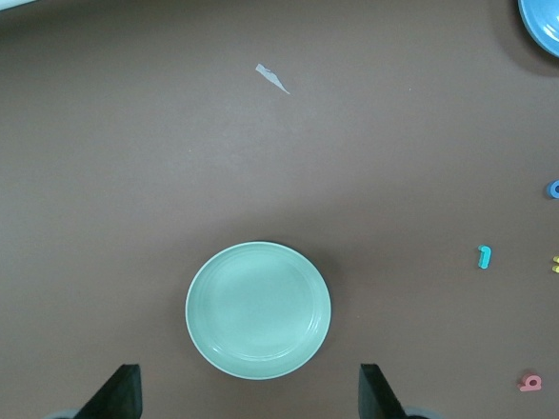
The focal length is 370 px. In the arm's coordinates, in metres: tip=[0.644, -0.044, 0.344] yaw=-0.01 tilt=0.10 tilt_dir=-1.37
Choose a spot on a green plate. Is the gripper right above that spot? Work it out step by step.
Green plate: pixel (257, 299)
Where the gripper would land: (261, 230)
Gap right in the picture ≈ -0.008 m
Gap up in the picture ≈ -0.098 m
Picture right, in the arm's axes = (cos(yaw), sin(yaw)) = (cos(-0.01), sin(-0.01)) = (1.000, -0.010)
Picture up, in the arm's axes = (-sin(yaw), cos(yaw)) = (0.010, 1.000)
Move = gap right × picture right + gap up × picture up = -0.008 × (1.000, -0.010) + (-0.098) × (0.010, 1.000) = (-0.009, -0.098) m
Target = tip + move = (0.644, -0.044) + (-0.009, -0.098) = (0.635, -0.142) m
Length of the move = √((-0.009)² + (-0.098)²) = 0.098 m
Lined up (within 0.02 m)? 0.098 ≥ 0.02, so no
